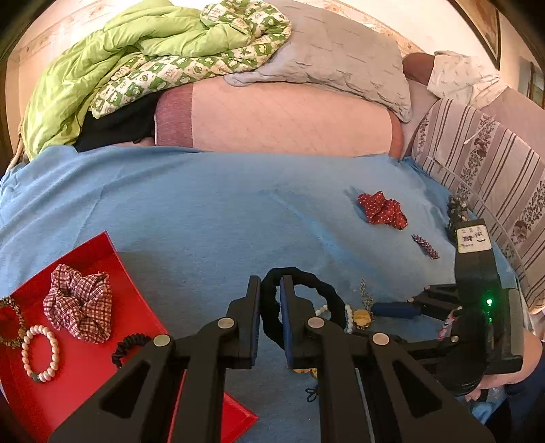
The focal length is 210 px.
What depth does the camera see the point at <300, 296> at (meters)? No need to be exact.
About 0.21 m
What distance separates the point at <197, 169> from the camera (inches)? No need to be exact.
About 15 in
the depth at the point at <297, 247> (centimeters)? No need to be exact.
About 27 cm
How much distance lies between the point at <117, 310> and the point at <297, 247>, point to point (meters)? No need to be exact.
About 0.23 m
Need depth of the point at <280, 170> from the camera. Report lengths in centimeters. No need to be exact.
About 42 cm
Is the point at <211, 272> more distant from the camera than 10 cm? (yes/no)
Yes
